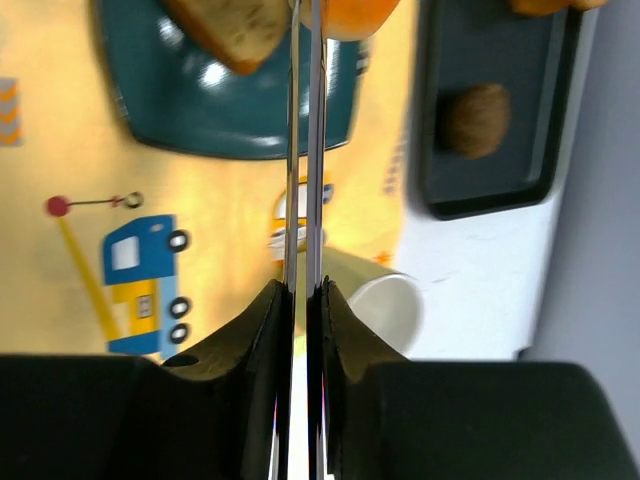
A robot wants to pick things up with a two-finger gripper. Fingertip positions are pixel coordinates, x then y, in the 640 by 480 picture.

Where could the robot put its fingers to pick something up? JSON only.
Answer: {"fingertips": [[468, 167], [477, 73]]}

